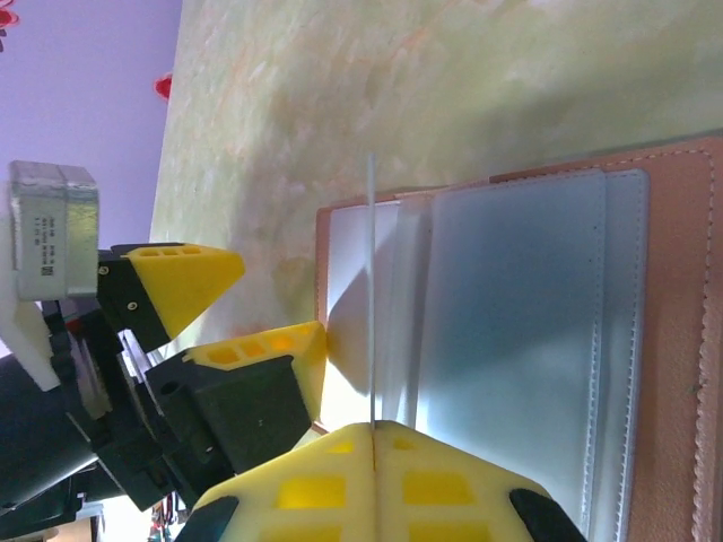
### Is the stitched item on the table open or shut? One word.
Open

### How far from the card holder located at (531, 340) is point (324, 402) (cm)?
11.4

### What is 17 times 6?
17 times 6 is 102.

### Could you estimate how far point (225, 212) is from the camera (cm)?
34.2

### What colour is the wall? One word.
Purple

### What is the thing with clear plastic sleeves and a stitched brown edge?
A wallet or card holder

